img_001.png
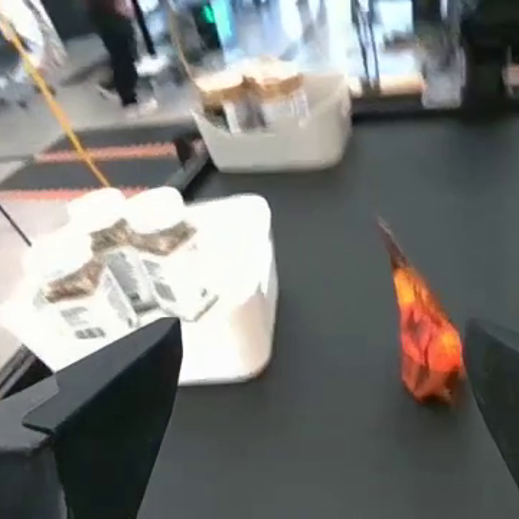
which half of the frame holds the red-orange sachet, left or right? right
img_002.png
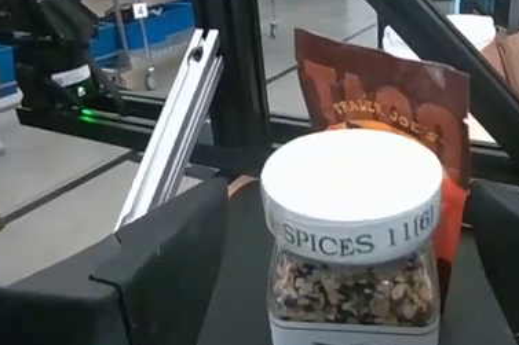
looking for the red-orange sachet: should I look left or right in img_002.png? right
